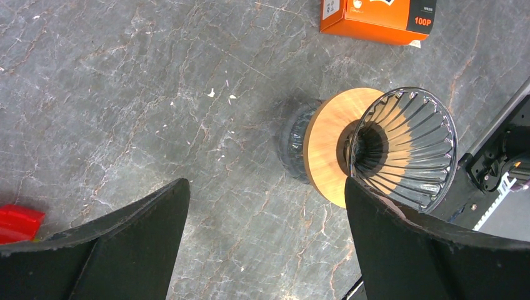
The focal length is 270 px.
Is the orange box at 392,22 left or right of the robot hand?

Right.

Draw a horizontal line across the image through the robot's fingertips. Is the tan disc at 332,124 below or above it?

Above.

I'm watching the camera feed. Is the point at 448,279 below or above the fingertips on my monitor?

Below.

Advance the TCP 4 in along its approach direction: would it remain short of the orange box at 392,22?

Yes.

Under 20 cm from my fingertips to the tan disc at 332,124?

Yes.

